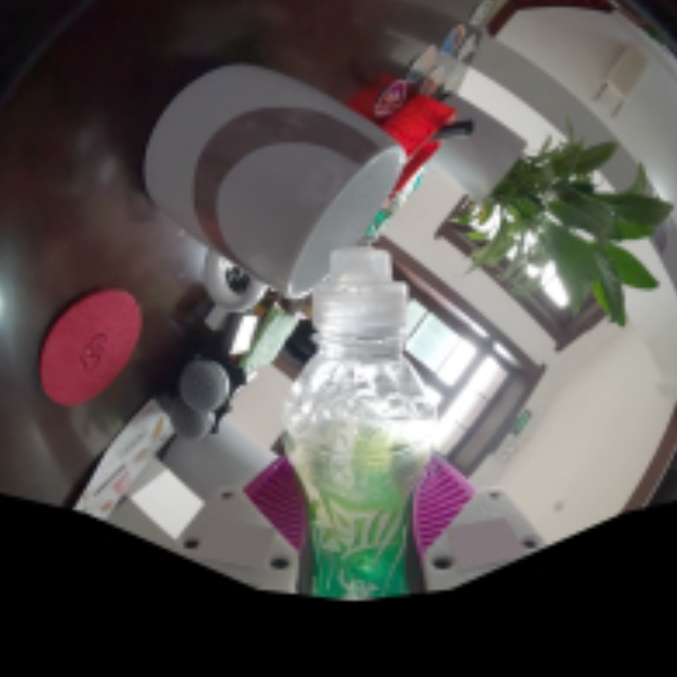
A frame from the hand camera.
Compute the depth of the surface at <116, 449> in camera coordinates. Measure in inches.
Estimated at 9.2 in.

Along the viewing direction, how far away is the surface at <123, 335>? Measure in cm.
16.3 cm.

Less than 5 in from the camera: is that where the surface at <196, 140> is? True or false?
True

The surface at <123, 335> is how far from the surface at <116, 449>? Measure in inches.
That's roughly 6.6 in.

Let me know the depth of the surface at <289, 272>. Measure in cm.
Close to 10.3 cm.

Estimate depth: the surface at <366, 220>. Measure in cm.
Around 15.2 cm.

